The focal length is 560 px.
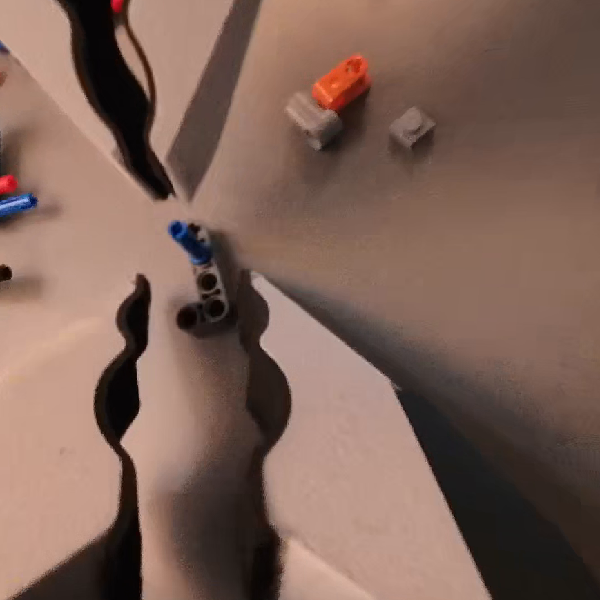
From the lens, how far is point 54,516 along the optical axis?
2.59 inches

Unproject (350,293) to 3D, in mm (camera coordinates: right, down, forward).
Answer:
(11, -1, 151)

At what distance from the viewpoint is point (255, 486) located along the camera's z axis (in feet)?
0.247

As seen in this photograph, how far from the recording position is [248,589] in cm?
13.0

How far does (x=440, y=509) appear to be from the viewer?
7.7 centimetres

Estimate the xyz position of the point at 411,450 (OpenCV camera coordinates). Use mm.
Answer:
(15, 23, 86)

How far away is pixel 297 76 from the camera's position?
173mm

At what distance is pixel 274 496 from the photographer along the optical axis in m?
0.074

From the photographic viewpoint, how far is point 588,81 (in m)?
0.159

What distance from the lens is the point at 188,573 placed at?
5.26 inches

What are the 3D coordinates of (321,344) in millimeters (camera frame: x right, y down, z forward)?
(3, 9, 107)

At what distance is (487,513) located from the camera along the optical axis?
77 millimetres
